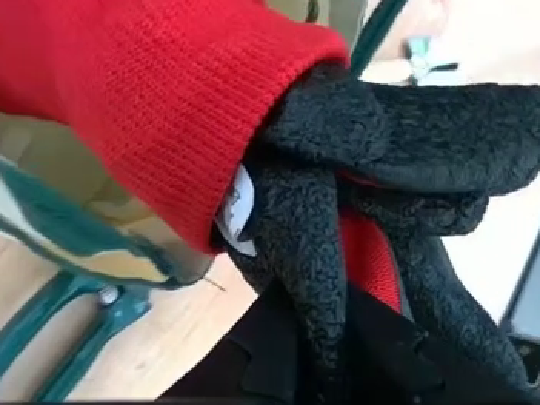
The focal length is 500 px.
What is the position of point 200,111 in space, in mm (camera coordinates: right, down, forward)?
(-13, -17, 92)

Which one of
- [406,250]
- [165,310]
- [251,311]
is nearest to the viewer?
[251,311]

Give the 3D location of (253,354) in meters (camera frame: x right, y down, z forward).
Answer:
(-0.002, 0.021, 0.069)

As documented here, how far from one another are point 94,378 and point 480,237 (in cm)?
35.6

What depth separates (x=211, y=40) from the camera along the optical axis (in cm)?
9.4

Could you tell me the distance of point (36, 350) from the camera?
244 millimetres

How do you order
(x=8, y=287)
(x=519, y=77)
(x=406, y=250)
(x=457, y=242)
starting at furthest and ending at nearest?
1. (x=519, y=77)
2. (x=457, y=242)
3. (x=8, y=287)
4. (x=406, y=250)

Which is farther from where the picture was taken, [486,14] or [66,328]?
[486,14]

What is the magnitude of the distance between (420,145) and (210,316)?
229 mm

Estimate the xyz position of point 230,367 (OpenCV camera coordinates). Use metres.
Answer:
(-0.005, 0.022, 0.065)

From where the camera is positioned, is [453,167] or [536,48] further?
[536,48]

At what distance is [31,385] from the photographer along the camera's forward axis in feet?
0.796

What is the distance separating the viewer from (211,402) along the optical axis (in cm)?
3.6

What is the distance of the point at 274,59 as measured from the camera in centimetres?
9.1

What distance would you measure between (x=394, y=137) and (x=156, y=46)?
0.049m

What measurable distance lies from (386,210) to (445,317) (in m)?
0.026

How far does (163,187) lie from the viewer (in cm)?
9.6

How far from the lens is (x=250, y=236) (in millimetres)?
93

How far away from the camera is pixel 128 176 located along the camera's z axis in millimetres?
99

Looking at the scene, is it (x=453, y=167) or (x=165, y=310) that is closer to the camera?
(x=453, y=167)

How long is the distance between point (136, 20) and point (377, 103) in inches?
1.99

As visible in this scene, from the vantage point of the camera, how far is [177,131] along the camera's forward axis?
93mm

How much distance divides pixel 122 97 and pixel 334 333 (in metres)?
0.060
